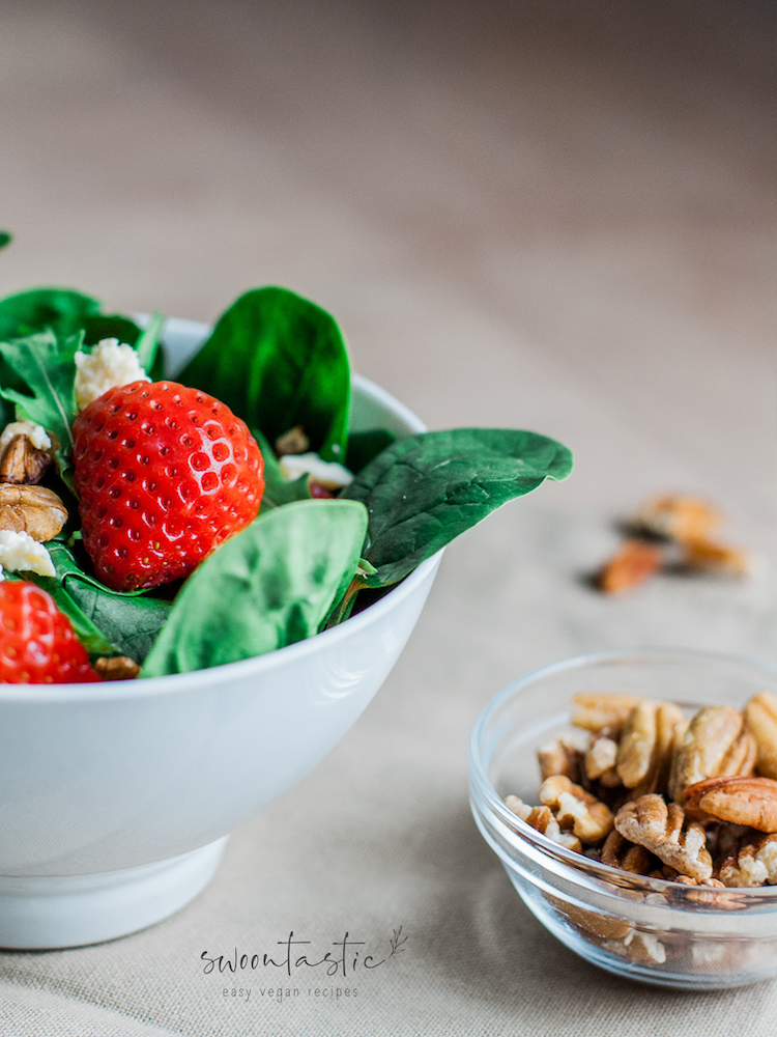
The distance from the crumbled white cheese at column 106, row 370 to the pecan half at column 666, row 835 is 15 cm.
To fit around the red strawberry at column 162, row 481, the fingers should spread 4 cm.
